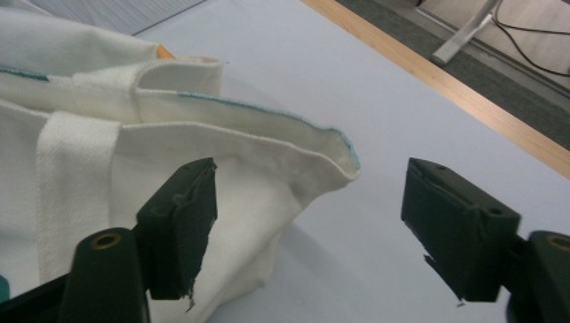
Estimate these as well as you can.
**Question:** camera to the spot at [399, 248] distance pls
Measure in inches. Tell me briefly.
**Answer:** The distance from the camera to the spot at [399, 248] is 8.5 inches.

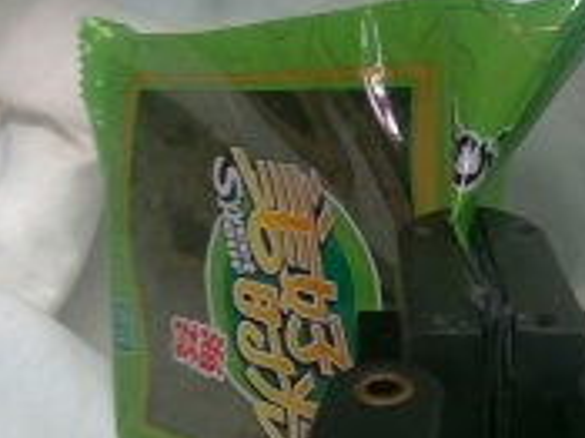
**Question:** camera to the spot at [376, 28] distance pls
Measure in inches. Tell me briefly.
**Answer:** The distance from the camera to the spot at [376, 28] is 4.3 inches.

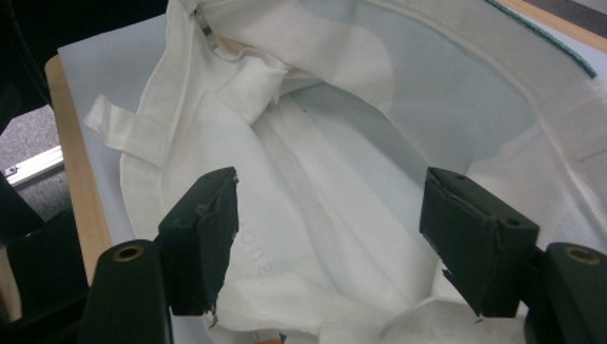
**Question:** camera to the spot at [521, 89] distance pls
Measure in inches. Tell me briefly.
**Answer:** The distance from the camera to the spot at [521, 89] is 6.7 inches.

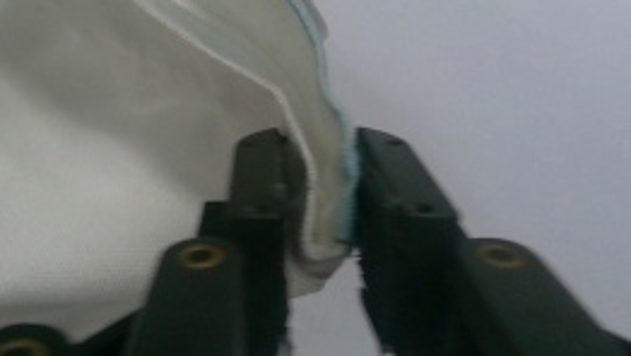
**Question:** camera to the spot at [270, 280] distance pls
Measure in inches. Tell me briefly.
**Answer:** The distance from the camera to the spot at [270, 280] is 3.1 inches.

